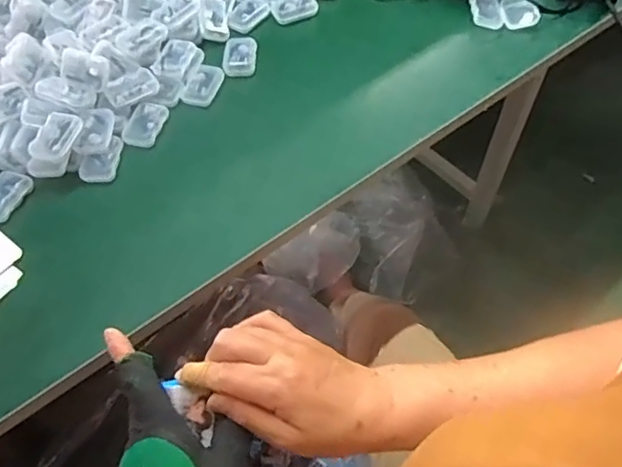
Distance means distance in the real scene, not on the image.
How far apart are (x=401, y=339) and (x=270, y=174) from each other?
0.295 metres

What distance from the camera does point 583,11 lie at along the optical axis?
67.1 centimetres

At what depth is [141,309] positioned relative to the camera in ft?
1.864

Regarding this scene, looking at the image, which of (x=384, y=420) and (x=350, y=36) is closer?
(x=384, y=420)

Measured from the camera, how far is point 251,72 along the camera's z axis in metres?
0.626

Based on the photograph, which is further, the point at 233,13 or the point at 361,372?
the point at 233,13

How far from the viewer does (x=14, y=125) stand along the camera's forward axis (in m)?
0.546

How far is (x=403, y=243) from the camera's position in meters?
1.291

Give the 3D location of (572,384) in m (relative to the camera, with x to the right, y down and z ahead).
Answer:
(0.185, 0.107, 0.401)

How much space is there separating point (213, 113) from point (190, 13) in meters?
0.128

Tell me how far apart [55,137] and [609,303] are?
1203 mm

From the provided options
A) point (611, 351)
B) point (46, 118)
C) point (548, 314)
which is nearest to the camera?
point (611, 351)

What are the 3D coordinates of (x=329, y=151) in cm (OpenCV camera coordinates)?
(2.1, -9.1, 60.9)

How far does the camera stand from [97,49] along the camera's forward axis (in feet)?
1.895

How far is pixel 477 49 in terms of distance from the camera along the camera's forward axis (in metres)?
0.654

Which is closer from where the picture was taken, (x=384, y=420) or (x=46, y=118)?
(x=384, y=420)

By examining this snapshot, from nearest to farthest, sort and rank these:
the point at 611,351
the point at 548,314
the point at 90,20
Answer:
the point at 611,351, the point at 90,20, the point at 548,314

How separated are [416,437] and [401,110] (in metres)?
0.361

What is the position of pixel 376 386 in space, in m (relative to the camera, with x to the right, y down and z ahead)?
(0.048, 0.113, 0.410)

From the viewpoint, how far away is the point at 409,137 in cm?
60.2

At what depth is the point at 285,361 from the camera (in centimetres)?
38.3

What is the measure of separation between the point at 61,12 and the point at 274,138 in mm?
297

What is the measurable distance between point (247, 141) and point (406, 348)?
1.131 ft
